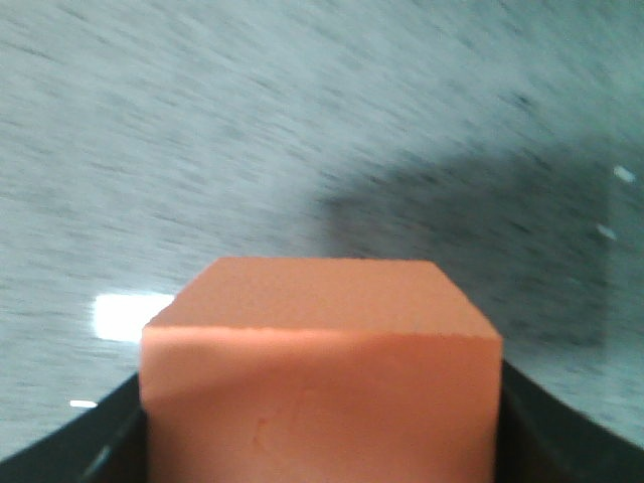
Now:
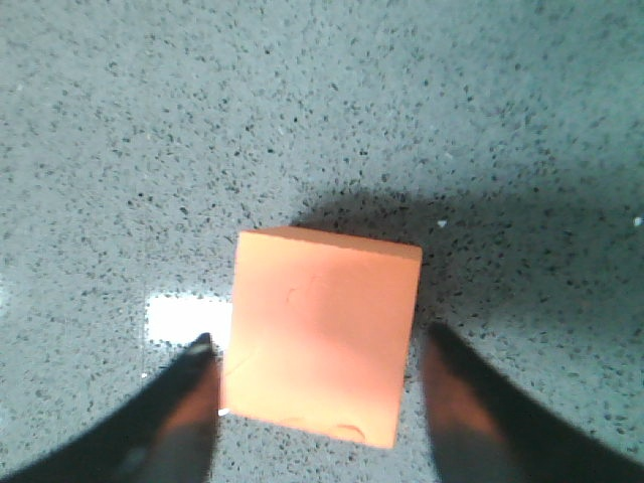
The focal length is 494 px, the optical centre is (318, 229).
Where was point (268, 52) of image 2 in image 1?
out of view
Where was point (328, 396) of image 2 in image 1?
out of view
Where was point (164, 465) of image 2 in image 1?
on the gripper
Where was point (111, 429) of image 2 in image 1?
on the gripper
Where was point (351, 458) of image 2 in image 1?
out of view
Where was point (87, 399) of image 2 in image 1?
out of view
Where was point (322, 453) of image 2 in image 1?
out of view
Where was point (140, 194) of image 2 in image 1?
out of view
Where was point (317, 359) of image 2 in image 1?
out of view
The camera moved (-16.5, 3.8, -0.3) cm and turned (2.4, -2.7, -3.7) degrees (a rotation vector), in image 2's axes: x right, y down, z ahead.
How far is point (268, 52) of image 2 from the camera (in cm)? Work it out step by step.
In image 1: out of view, so can't triangulate
Depth by eye ≈ 21.8 cm
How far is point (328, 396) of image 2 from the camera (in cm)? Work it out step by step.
In image 1: out of view, so can't triangulate
Depth by eye ≈ 15.7 cm
